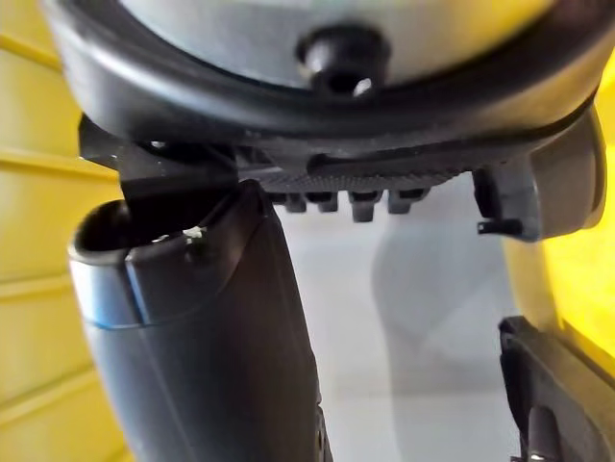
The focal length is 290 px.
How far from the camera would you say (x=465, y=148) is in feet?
0.191

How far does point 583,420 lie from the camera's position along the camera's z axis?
0.454ft

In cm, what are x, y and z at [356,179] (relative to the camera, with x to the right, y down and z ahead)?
(1.2, -1.5, 8.0)

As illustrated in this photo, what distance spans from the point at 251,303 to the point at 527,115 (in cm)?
6.6

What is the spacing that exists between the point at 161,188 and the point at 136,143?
1.3 centimetres

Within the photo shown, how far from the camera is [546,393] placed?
176mm

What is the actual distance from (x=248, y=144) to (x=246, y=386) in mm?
52

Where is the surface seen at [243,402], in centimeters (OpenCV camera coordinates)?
(-1.5, 3.5, 6.0)

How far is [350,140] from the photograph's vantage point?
0.198ft

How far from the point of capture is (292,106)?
0.200 ft

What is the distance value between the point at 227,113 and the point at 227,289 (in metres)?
0.036

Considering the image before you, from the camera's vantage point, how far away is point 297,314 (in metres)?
0.076

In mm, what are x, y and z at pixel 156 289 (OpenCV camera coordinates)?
(-28, 10, 51)

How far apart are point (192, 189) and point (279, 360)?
0.043 metres

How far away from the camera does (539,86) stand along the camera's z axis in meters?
0.053

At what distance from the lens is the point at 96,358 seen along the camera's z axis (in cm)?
5.8

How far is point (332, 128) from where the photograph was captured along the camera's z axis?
6.1cm

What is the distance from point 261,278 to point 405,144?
41 mm
